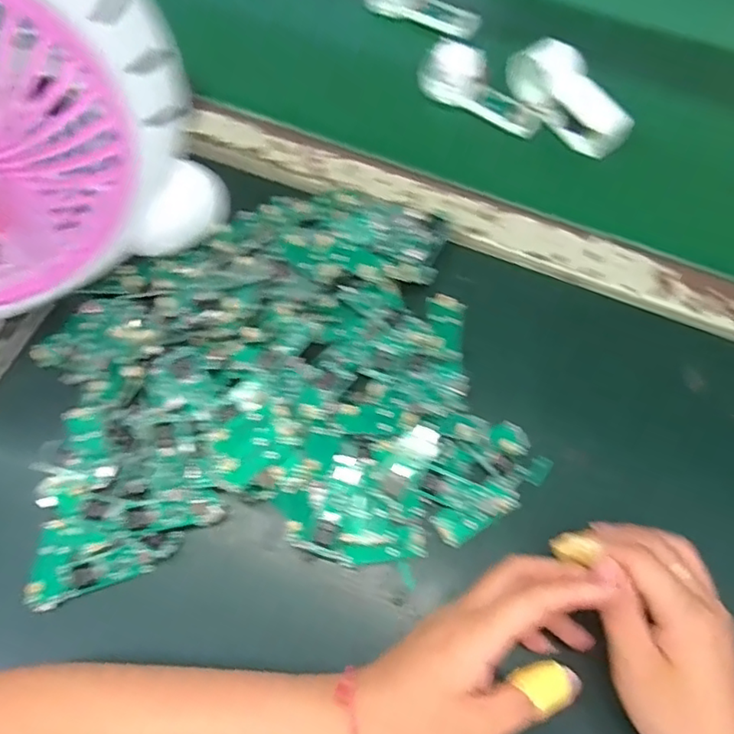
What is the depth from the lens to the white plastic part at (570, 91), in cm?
46.6
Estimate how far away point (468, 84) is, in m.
0.46
